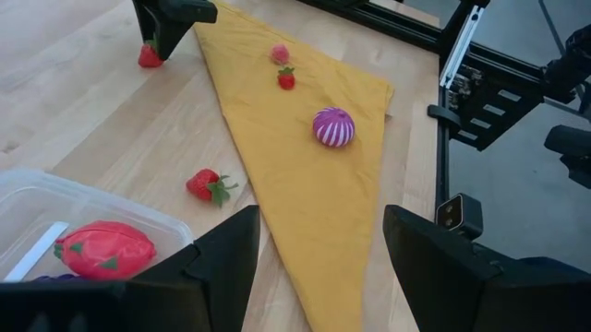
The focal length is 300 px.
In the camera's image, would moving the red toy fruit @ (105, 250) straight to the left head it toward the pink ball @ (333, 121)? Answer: No
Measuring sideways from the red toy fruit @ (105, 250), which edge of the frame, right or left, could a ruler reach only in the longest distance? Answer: Right
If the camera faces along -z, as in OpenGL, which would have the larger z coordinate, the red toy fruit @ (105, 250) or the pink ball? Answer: The red toy fruit
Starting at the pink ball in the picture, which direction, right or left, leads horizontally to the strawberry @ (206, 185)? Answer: Left
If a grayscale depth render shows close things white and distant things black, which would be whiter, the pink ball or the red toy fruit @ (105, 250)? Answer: The red toy fruit
